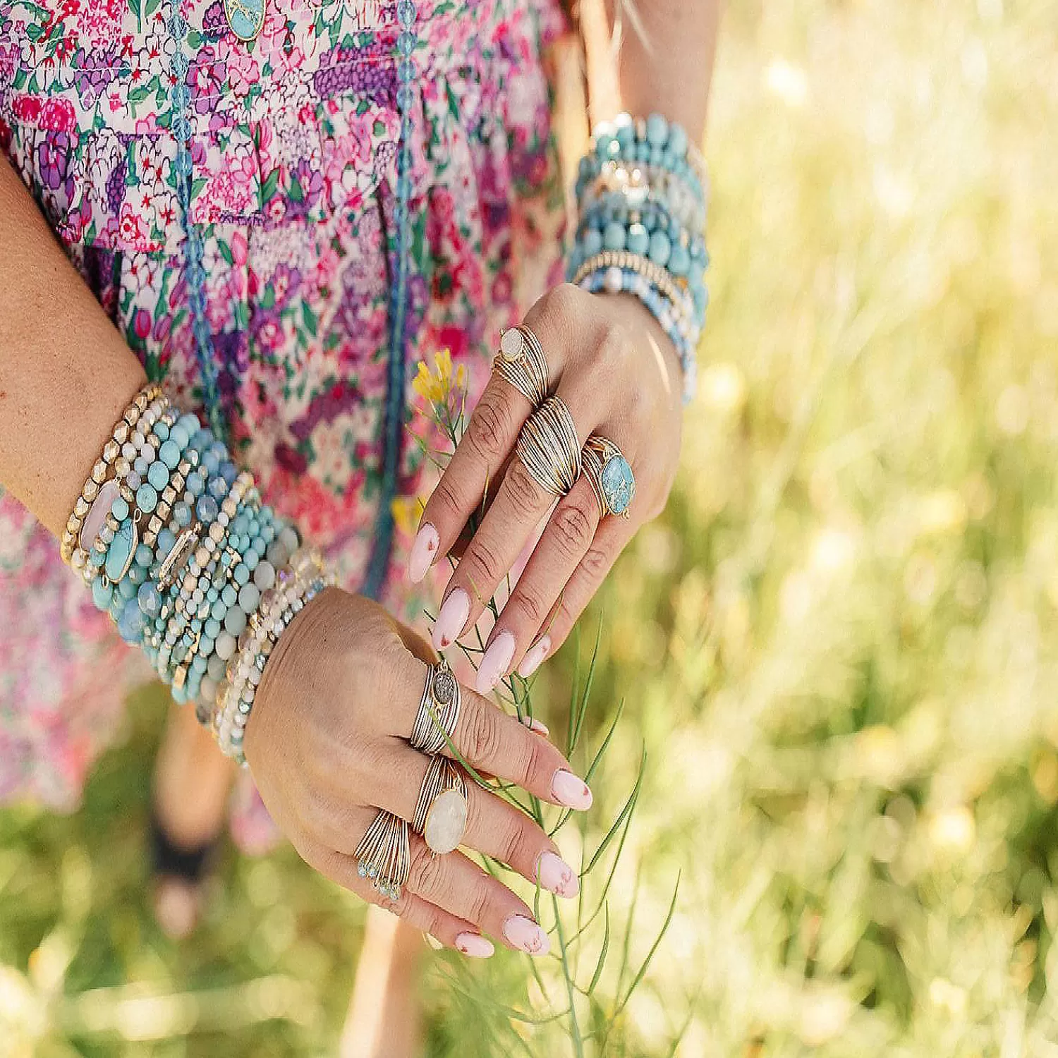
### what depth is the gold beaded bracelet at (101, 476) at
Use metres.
Around 0.378 metres.

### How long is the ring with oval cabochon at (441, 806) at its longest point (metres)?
My estimate is 0.026 metres.

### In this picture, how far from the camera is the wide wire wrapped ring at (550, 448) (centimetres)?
38.9 centimetres, roughly.

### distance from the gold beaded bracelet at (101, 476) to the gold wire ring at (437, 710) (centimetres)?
Best guess: 10.9 centimetres.

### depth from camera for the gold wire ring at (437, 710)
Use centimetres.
Roughly 37.4 centimetres from the viewpoint.

